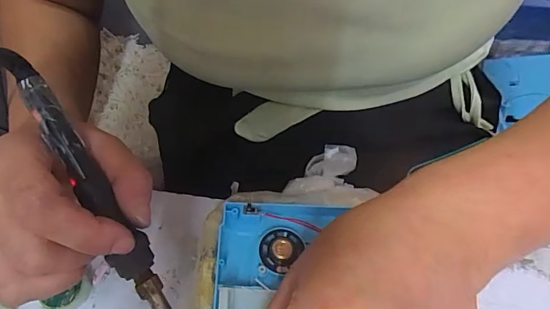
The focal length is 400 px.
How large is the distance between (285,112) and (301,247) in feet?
0.50

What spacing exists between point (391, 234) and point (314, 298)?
47mm

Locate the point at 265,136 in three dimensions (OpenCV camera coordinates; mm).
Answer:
(-11, -17, 387)

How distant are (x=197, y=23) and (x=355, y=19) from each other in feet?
0.33

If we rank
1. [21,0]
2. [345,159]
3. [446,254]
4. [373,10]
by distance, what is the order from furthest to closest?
[21,0], [345,159], [373,10], [446,254]

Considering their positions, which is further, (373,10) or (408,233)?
(373,10)

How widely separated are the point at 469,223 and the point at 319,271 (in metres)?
0.08

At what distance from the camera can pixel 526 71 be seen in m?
0.82

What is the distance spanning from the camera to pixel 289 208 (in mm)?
269

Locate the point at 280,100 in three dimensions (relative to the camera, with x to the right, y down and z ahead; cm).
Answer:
(0.3, -4.8, 36.1)

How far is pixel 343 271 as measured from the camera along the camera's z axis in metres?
0.16

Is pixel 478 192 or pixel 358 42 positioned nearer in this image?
pixel 478 192

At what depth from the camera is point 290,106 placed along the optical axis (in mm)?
368

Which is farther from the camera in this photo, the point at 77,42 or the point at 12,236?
the point at 77,42

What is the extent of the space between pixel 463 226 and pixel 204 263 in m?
0.14

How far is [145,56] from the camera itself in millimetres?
1055

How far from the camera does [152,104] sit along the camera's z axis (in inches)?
19.54

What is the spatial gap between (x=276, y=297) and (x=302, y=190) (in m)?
0.10

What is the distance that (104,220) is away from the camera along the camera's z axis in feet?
0.55

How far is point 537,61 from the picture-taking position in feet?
2.66

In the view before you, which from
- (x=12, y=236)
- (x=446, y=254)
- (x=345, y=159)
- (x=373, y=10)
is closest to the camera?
(x=12, y=236)

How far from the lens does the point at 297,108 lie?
369mm

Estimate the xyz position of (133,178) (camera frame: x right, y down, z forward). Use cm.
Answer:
(-7.3, 1.2, 19.4)
